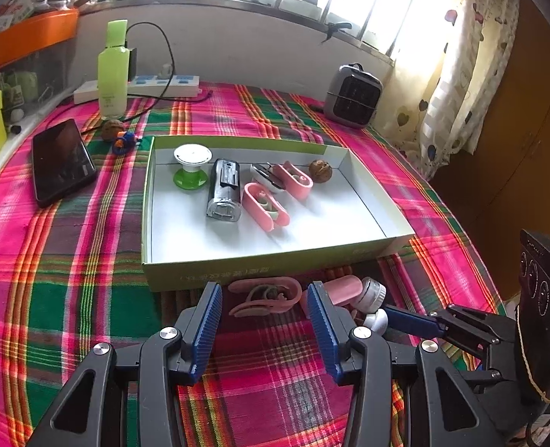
The distance from the camera to the plaid cloth at 73,273 is 0.122 metres.
The distance of the plaid cloth at 73,273 from point 275,278 is about 0.152 metres.
Going straight from point 140,84 to point 404,299 covers 0.505 metres.
